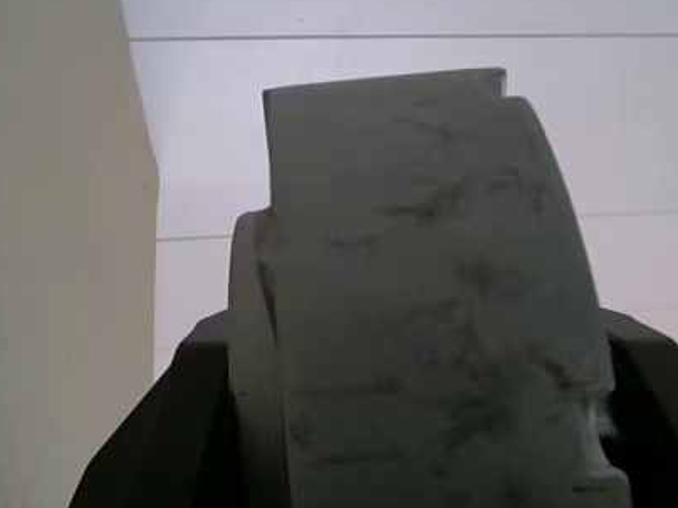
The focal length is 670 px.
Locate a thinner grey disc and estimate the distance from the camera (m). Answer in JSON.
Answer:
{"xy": [255, 408], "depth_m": 0.071}

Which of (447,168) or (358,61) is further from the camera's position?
(358,61)

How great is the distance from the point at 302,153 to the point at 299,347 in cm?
2.6

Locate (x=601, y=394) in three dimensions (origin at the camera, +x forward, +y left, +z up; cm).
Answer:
(6.6, -2.6, -1.4)

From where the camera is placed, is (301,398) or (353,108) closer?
(301,398)

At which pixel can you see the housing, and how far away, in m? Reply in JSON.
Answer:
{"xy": [430, 357], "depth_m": 0.064}

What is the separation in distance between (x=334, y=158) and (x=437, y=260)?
0.061ft

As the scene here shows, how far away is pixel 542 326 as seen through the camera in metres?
0.067

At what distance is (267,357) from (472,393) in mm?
22

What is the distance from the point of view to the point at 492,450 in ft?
0.203

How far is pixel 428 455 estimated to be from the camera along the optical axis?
0.061 meters

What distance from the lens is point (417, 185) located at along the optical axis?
73 mm

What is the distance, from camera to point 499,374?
0.211ft

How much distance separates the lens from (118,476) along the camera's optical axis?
0.065 metres

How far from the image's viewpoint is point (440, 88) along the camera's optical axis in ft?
0.280

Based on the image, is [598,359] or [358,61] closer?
[598,359]

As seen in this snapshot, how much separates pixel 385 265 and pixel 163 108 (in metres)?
0.718

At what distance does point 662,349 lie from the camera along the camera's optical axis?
0.076 m

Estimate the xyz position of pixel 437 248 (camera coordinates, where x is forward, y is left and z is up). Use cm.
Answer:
(6.9, -1.0, 0.0)
